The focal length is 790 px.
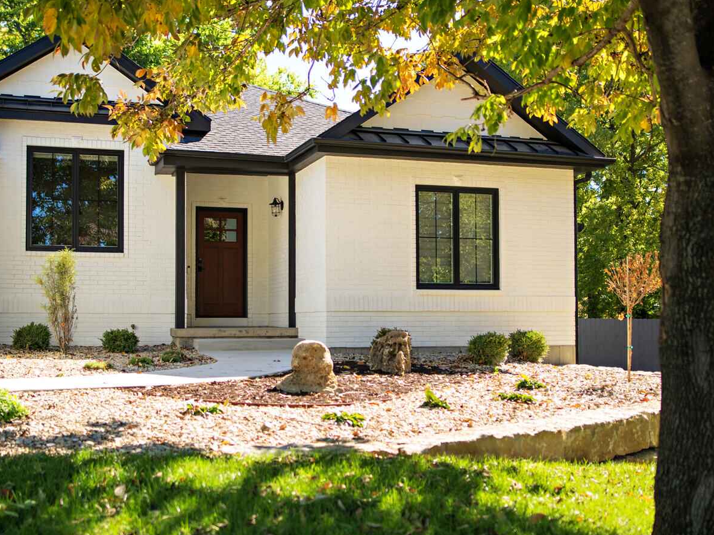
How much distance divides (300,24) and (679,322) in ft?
14.9

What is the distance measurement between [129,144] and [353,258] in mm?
4565

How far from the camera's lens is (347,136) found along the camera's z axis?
13.1m

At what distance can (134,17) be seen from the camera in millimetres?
4635

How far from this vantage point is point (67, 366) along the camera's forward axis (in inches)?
406

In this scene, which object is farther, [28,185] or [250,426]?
[28,185]

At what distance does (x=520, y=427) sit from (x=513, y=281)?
8.16m

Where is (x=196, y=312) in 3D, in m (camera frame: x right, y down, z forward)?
(-3.20, 0.90, 15.46)

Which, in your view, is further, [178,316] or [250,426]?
[178,316]

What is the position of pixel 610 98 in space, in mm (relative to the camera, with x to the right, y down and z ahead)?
(2567, -1723, 8177)

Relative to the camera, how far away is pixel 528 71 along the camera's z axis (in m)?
7.49

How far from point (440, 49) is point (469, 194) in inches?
258

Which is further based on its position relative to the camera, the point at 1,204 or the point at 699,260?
the point at 1,204

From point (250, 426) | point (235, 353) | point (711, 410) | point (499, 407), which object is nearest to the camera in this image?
point (711, 410)

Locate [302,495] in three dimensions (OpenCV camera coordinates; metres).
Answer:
(-0.29, 1.19, 4.13)

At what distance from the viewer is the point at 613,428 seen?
22.5 feet

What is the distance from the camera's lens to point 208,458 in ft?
16.0

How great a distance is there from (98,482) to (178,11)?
2.95 meters

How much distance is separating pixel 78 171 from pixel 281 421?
865 cm

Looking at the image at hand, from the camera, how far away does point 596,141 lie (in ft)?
82.2

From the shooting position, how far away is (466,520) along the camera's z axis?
158 inches

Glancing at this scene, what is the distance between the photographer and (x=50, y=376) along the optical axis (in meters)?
9.15

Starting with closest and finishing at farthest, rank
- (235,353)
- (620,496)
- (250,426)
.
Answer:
(620,496) < (250,426) < (235,353)
